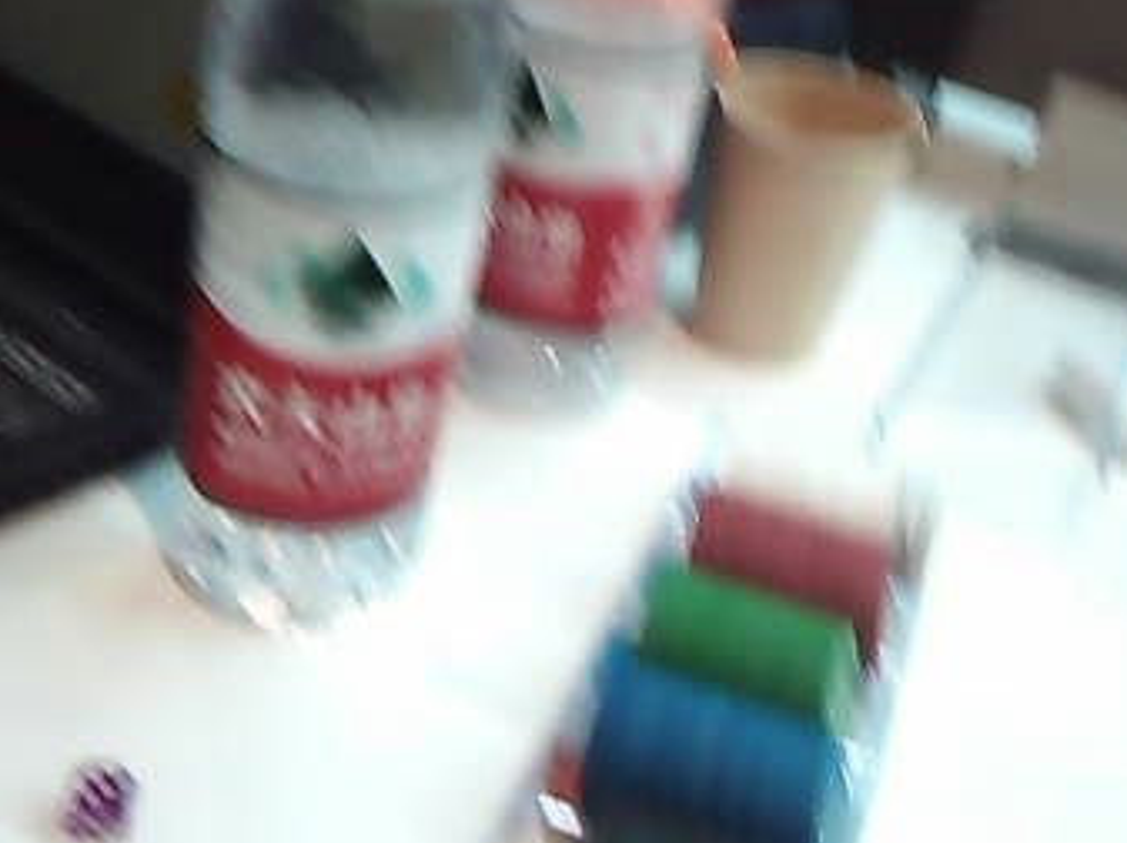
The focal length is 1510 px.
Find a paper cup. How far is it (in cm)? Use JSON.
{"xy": [821, 138], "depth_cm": 54.3}
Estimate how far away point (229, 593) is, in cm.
37.6
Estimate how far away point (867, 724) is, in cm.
38.7
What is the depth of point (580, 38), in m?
0.418
